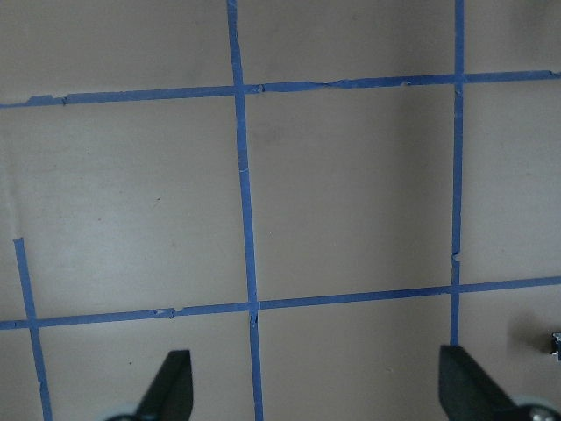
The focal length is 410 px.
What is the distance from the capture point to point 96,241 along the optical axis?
445 mm

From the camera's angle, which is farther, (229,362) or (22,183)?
(229,362)

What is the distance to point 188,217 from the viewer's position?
447mm

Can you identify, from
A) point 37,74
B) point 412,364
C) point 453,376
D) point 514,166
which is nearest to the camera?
point 453,376

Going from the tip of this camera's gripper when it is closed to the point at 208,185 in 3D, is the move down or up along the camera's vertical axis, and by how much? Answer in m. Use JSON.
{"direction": "up", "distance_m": 0.085}

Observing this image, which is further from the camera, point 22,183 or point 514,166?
point 514,166

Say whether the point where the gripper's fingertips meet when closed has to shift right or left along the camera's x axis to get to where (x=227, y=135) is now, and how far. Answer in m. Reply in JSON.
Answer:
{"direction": "left", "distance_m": 0.070}

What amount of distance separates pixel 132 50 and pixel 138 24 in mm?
26

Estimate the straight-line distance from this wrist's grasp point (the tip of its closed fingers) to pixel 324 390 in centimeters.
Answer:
37.2

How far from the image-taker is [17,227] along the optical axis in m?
0.44

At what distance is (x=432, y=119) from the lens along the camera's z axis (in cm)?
44.7

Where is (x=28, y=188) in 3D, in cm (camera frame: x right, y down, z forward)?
(-26.9, -2.4, 43.1)

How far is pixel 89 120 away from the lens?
16.67 inches

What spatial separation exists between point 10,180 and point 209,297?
246 mm

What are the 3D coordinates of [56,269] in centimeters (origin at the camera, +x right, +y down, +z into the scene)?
(-24.8, 6.5, 44.7)

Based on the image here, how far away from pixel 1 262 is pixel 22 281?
29 mm

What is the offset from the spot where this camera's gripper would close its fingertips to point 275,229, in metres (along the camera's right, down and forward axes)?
(-0.019, -0.037, 0.296)

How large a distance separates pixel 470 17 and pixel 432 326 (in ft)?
1.14

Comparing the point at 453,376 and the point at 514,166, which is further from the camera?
the point at 514,166

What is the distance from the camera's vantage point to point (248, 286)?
0.47m

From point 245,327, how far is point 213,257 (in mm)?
92

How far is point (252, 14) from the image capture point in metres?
0.42

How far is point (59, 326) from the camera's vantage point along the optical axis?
458mm

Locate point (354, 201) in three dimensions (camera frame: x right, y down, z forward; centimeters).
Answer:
(8.1, -1.0, 45.6)

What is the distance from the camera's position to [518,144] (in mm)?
457

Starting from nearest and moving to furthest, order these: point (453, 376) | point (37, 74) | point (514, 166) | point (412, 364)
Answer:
point (453, 376)
point (37, 74)
point (514, 166)
point (412, 364)

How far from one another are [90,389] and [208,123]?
1.105 ft
